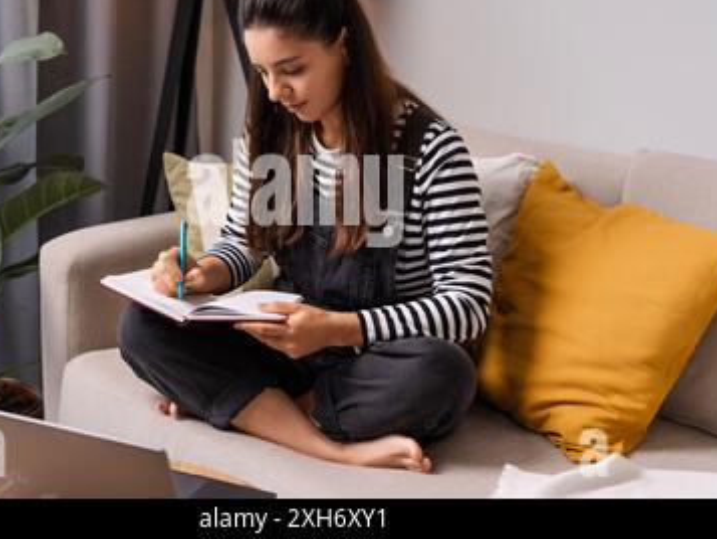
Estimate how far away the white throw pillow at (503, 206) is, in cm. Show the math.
Edge pixels: (478, 157), (497, 263)
Physical span: about 17.5 cm
Apparent span = sqrt((497 - 478)^2 + (263 - 157)^2) = 108 px
Focal length: about 1220 px
Depth = focal length * physical span / apparent span = 1220 * 17.5 / 108 = 197.7 cm
